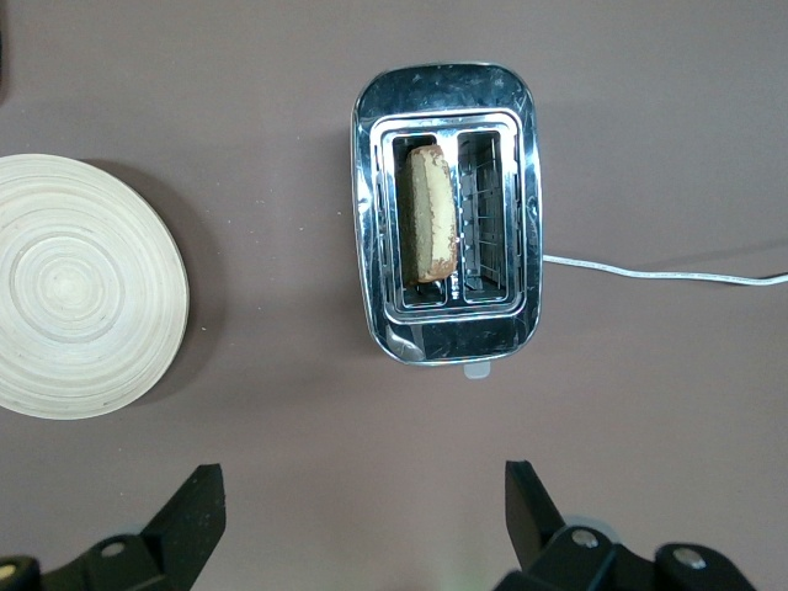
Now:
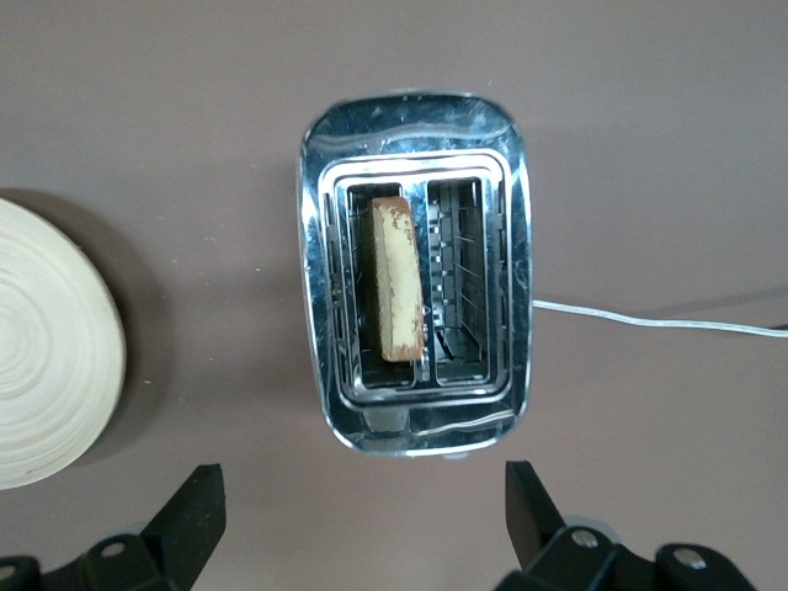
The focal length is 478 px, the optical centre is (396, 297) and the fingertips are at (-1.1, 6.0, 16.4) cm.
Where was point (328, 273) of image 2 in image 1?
[376, 210]
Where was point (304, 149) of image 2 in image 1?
[356, 110]
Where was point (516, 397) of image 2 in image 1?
[529, 312]
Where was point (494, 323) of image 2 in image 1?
[511, 251]
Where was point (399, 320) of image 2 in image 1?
[438, 237]
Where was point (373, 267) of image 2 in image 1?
[410, 210]
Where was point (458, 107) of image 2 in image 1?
[481, 74]
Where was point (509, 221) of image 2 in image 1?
[522, 167]
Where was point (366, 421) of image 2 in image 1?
[406, 333]
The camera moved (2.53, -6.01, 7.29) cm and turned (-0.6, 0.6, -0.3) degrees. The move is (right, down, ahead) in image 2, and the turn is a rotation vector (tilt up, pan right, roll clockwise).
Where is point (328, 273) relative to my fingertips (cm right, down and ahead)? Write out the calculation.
Same point in image 1: (376, 210)
Lens distortion: small
With the camera's turn undone = (376, 210) rotated by (0.6, -0.6, 0.3) degrees = (371, 205)
Disparity in y = 205 − 273 = -68 px
Pixels from centre = 205 − 297 = -92 px
Depth = (focal length × move down − pixels from centre × move ahead) ÷ disparity = (478 × (-6.01) − (-92) × 7.29) ÷ (-68) = (-2872.78 − (-670.68)) ÷ (-68) = -2202.1 ÷ (-68) = 32.4 cm
Right of the camera = (x − centre x) × depth ÷ focal length = (328 − 396) × 32.4 ÷ 478 = -4.6 cm
Down from the camera = (y − centre y) × depth ÷ focal length = (273 − 297) × 32.4 ÷ 478 = -1.6 cm
From the fingertips = (right, down, depth) − fingertips = (-4.6, -1.6, 32.4) − (-1.1, 6.0, 16.4) = (-3.5, -7.6, 16.0) cm
Would closing now pinch that exact spot? no
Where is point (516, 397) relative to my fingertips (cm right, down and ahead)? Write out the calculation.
Same point in image 1: (529, 312)
Lens distortion: small
With the camera's turn undone = (529, 312) rotated by (0.6, -0.6, 0.3) degrees = (524, 308)
Disparity in y = 308 − 397 = -89 px
Pixels from centre = 308 − 297 = 11 px
Depth = (focal length × move down − pixels from centre × move ahead) ÷ disparity = (478 × (-6.01) − 11 × 7.29) ÷ (-89) = (-2872.78 − 80.19) ÷ (-89) = -2952.97 ÷ (-89) = 33.2 cm
Right of the camera = (x − centre x) × depth ÷ focal length = (516 − 396) × 33.2 ÷ 478 = 8.3 cm
Down from the camera = (y − centre y) × depth ÷ focal length = (397 − 297) × 33.2 ÷ 478 = 6.9 cm
From the fingertips = (right, down, depth) − fingertips = (8.3, 6.9, 33.2) − (-1.1, 6.0, 16.4) = (9.4, 0.9, 16.8) cm
Would closing now pinch that exact spot? no
